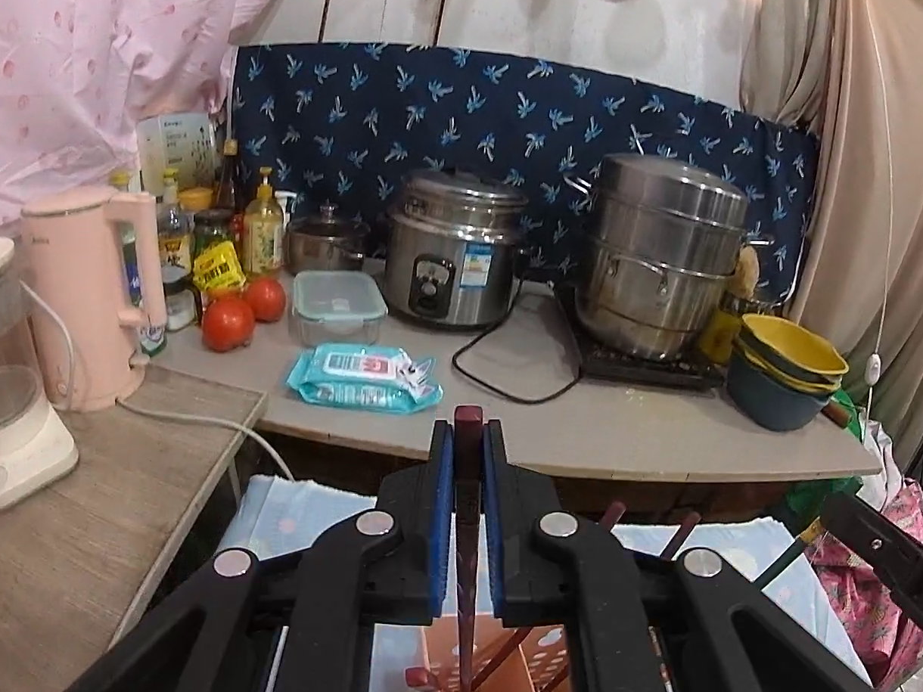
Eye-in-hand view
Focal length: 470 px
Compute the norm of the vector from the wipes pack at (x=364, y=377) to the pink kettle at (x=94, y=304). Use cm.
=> 34.7 cm
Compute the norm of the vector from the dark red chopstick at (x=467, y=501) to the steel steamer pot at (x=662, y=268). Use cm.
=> 63.2 cm
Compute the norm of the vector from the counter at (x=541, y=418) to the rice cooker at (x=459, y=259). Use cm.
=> 29.1 cm
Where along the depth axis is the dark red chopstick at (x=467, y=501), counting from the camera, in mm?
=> 120 mm
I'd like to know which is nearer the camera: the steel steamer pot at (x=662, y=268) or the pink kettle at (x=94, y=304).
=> The pink kettle
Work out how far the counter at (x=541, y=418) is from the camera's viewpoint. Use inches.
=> 24.8 in
